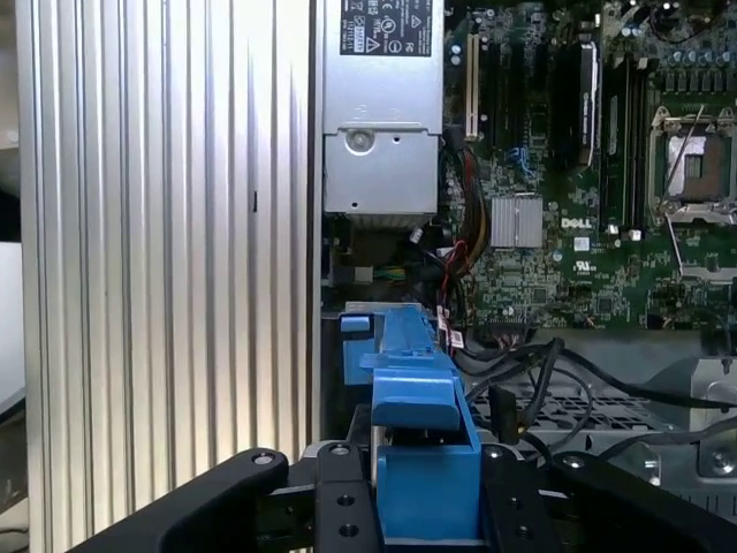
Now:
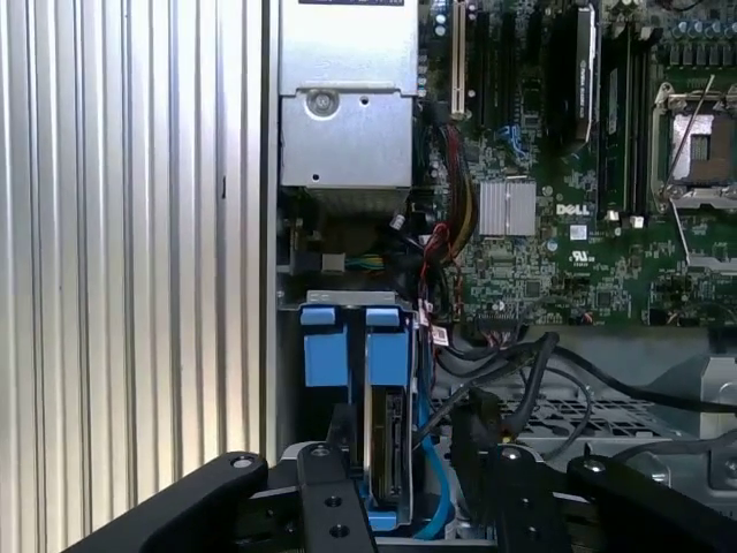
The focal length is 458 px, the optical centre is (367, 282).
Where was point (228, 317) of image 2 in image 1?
[260, 321]
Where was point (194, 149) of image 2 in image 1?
[228, 167]
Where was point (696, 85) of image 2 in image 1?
[689, 110]
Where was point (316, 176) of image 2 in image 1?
[354, 204]
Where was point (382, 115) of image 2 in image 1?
[412, 151]
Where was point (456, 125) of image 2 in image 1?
[470, 147]
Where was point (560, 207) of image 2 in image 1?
[564, 221]
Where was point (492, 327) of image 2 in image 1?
[502, 331]
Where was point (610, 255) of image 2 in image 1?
[611, 264]
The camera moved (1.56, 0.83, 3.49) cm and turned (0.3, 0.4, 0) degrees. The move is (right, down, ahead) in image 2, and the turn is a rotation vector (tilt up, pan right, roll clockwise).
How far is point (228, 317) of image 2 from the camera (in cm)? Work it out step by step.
Match in image 1: (260, 321)
Lens distortion: small
With the camera's turn undone = (260, 321) rotated by (-0.3, -0.4, 0) degrees = (257, 323)
Parallax in x = 257 - 228 = 29 px
Pixels from centre = 257 - 367 = -110 px
Depth = (focal length · move right - pixels from centre · move ahead) / parallax = (458 · 1.56 - (-110) · 3.49) / 29 = (714.48 - (-383.9)) / 29 = 1098.38 / 29 = 37.9 cm
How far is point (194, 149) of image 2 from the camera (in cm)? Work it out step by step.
Match in image 1: (228, 167)
Lens distortion: small
With the camera's turn undone = (228, 167) rotated by (-0.3, -0.4, 0) degrees = (225, 169)
Parallax in x = 225 - 194 = 31 px
Pixels from centre = 225 - 367 = -142 px
Depth = (focal length · move right - pixels from centre · move ahead) / parallax = (458 · 1.56 - (-142) · 3.49) / 31 = (714.48 - (-495.58)) / 31 = 1210.06 / 31 = 39.0 cm
